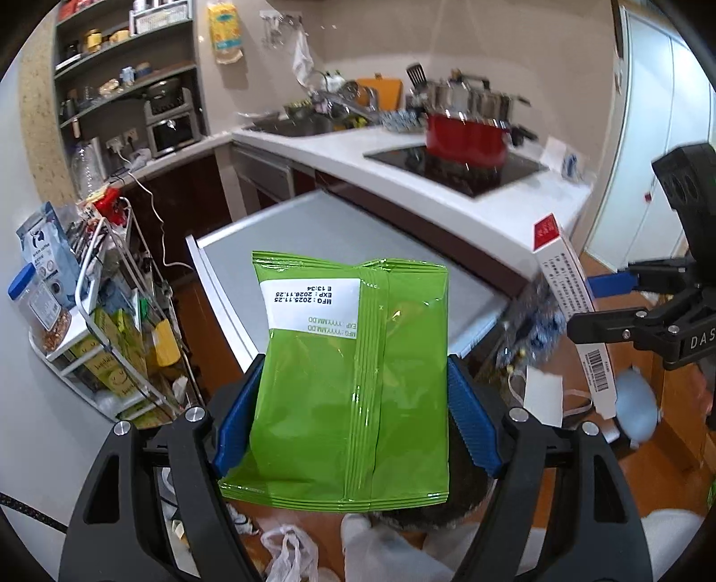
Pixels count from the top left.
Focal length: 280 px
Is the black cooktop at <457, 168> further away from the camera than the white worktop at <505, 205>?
Yep.
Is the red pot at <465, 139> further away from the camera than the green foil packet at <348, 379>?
Yep.
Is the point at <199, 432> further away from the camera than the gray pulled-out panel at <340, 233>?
Nope.
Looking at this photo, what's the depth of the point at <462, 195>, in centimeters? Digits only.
42.2
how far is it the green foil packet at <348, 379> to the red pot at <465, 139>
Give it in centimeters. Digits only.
55.0
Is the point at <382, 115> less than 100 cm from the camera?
Yep.
